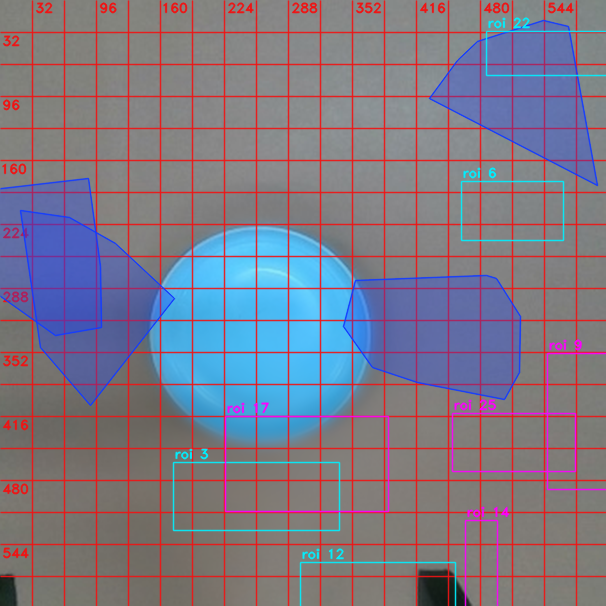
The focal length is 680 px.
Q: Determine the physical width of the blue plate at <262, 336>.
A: 20.0 cm
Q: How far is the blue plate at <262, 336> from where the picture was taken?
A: 63.0 cm
